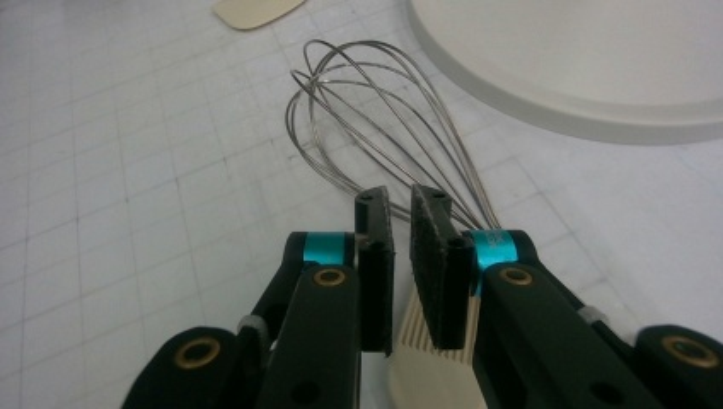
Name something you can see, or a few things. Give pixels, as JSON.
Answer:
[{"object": "ribbed cream handle", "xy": [430, 353]}]

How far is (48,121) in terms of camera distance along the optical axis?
200 millimetres

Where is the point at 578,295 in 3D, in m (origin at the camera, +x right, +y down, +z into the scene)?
(0.077, 0.033, 0.131)

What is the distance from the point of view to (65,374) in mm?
138

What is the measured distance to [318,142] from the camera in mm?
174

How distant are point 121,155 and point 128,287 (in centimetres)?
7.0

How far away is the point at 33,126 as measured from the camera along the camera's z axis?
0.655ft

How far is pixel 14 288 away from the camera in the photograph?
0.514 feet

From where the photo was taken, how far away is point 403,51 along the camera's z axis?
0.640 feet

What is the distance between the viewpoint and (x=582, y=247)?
139 millimetres

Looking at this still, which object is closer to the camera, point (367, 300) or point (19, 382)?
point (367, 300)

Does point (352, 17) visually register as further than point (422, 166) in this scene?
Yes

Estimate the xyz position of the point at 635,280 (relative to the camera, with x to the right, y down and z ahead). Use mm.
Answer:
(98, 28, 131)

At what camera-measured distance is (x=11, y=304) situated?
153 mm

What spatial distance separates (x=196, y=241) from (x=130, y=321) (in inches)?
1.53

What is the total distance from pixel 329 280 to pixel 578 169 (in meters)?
0.135

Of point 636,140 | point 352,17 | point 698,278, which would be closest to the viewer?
point 698,278

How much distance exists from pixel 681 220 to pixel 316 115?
6.20 inches
